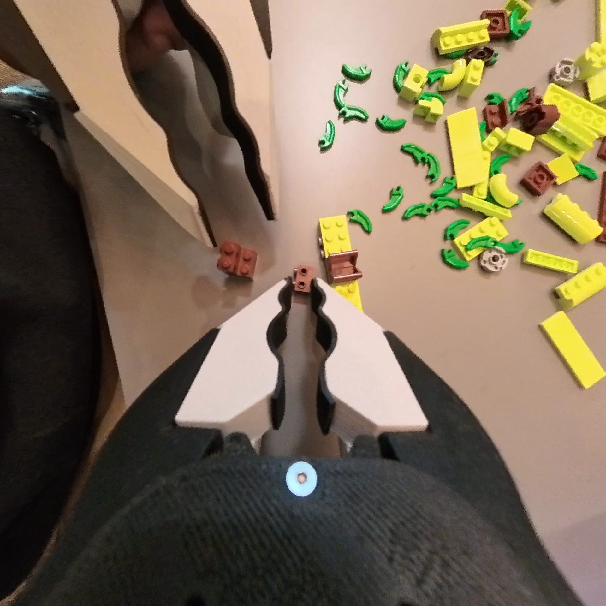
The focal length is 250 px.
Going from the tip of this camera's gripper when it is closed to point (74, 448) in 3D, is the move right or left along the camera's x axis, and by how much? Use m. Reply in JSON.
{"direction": "left", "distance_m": 0.135}

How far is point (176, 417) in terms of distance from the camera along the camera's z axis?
6.4 cm

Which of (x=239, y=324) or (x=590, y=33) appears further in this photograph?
(x=590, y=33)

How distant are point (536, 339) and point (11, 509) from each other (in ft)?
1.021

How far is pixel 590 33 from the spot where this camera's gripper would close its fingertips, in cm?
26.1

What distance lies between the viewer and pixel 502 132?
0.160 metres

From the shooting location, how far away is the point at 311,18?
168 millimetres

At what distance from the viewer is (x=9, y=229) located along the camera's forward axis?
12.4 cm

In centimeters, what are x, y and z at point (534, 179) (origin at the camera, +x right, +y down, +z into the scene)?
(15.0, -8.0, 16.5)

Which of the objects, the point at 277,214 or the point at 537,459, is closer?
the point at 277,214

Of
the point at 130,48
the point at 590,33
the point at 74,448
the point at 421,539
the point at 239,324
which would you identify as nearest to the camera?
the point at 421,539

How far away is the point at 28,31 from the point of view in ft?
0.240

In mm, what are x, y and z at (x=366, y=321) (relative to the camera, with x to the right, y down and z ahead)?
(25, 7, 99)

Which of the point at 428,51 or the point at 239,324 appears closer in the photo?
the point at 239,324

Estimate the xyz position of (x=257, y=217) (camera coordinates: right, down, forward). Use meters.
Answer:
(-0.029, -0.054, 0.161)

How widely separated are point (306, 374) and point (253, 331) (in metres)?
0.075

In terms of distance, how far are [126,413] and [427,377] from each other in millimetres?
84

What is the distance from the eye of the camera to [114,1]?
7.9 cm

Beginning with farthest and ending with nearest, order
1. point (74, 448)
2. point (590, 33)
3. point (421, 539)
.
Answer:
1. point (590, 33)
2. point (74, 448)
3. point (421, 539)

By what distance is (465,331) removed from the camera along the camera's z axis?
16.2 centimetres

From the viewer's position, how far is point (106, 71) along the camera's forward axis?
0.274ft

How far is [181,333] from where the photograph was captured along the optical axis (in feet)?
0.512

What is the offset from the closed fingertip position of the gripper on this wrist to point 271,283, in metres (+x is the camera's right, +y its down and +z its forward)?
(-0.020, 0.002, 0.007)

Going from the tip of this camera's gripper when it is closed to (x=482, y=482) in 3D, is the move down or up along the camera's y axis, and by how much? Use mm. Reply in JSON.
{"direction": "down", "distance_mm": 52}

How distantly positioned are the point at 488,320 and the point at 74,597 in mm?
200

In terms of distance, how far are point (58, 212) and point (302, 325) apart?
152 mm

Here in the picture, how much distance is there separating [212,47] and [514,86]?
0.197 metres
